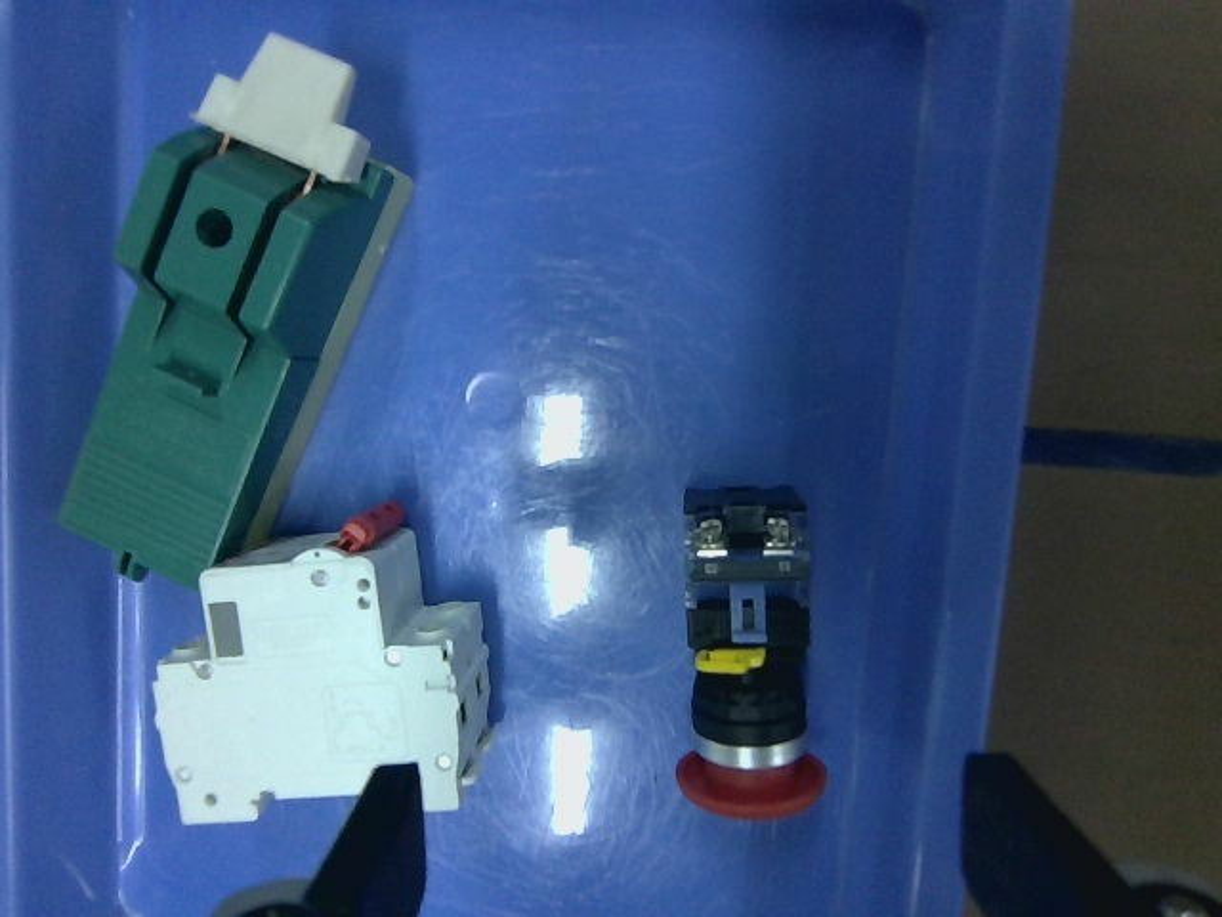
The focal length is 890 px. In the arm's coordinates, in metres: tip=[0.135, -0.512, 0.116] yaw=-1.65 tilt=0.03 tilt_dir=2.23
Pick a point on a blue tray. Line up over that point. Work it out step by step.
Blue tray: pixel (722, 243)
Going straight down, the gripper lands at: (668, 623)
Error right in the image ~ 0.016 m
Error up in the image ~ 0.105 m
Image right, in the arm's axes = (cos(yaw), sin(yaw)) = (cos(-1.65), sin(-1.65)) = (-0.079, -0.997)
Image up, in the arm's axes = (-sin(yaw), cos(yaw)) = (0.997, -0.079)
Move = error right * image right + error up * image up = 0.016 * (-0.079, -0.997) + 0.105 * (0.997, -0.079) = (0.103, -0.024) m
Target = tip + move = (0.135, -0.512) + (0.103, -0.024) = (0.238, -0.536) m
Length of the move = sqrt(0.103**2 + (-0.024)**2) = 0.106 m
Lined up already (within 0.02 m)? 0.106 >= 0.02, so no
